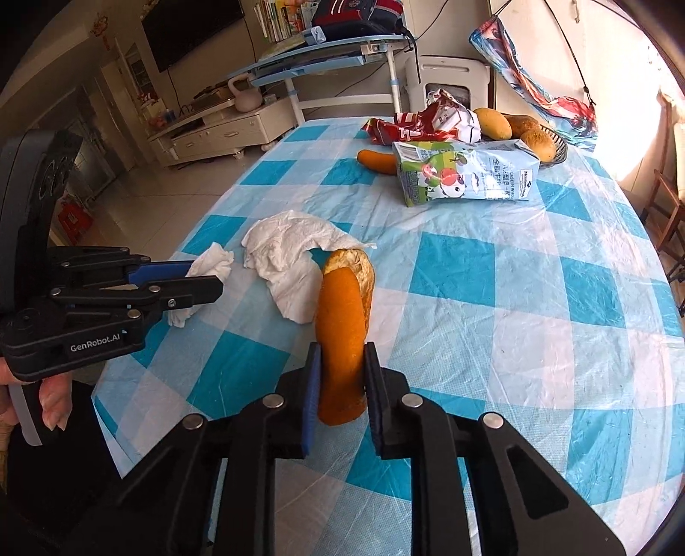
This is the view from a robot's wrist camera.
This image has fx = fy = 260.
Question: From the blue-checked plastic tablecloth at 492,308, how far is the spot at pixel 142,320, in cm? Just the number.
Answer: 18.3

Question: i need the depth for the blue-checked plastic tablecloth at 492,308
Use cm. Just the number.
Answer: 13.7

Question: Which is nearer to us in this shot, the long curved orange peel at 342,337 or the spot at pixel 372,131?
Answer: long curved orange peel at 342,337

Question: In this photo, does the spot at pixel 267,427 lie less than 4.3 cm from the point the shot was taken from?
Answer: no

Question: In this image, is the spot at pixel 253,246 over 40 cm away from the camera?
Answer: no

